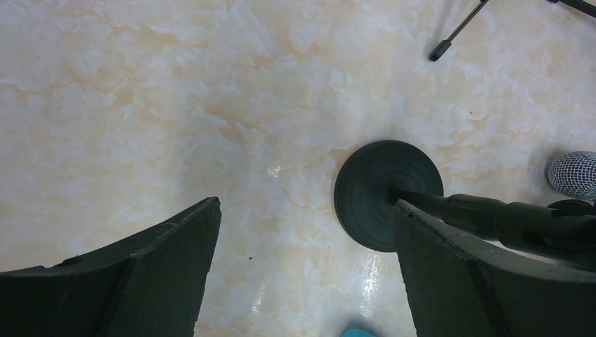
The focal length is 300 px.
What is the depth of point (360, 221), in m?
0.284
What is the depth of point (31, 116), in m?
0.256
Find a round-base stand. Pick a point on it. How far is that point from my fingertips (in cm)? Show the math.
Where the fingertips would meet: pixel (302, 208), depth: about 14.9 cm
Round-base stand: pixel (386, 193), depth: about 28.6 cm
Forward = object depth - fingertip depth = 28.6 - 14.9 = 13.7 cm
Right of the fingertips: about 7.9 cm
Down from the fingertips: about 0.4 cm
Straight-line distance = sqrt(forward^2 + right^2 + down^2) = sqrt(13.7^2 + 7.9^2 + 0.4^2) = 15.8 cm
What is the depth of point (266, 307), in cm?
28.9
